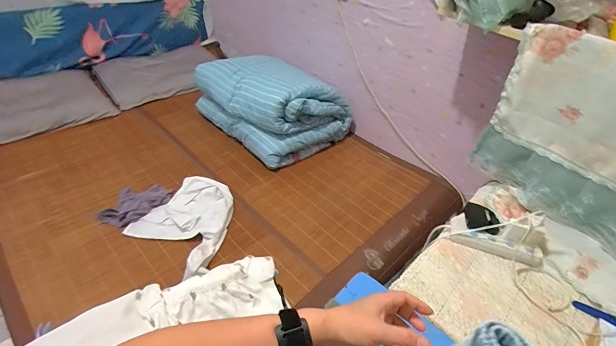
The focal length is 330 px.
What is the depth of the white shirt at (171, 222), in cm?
117.8
